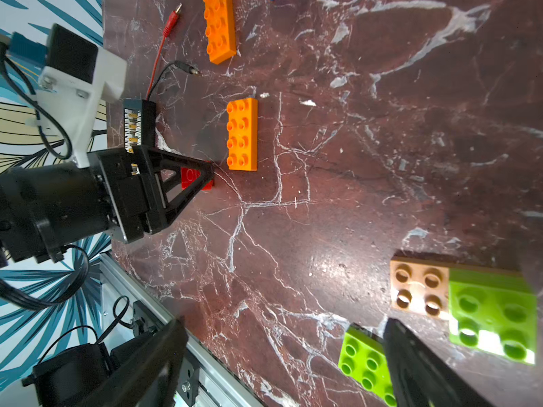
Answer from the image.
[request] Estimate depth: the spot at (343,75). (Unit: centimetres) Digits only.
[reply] 16.7
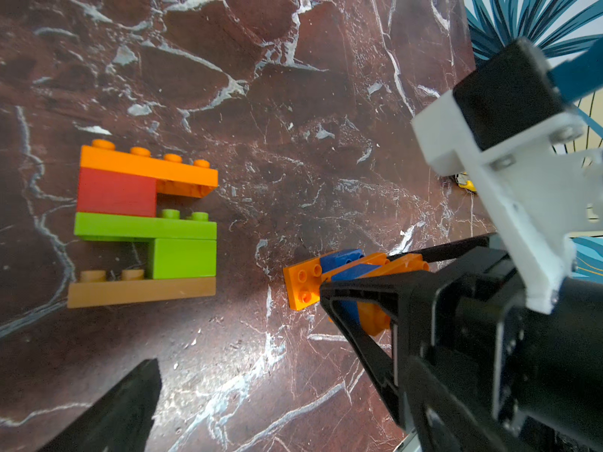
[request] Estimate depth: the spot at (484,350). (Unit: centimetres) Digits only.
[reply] 9.1
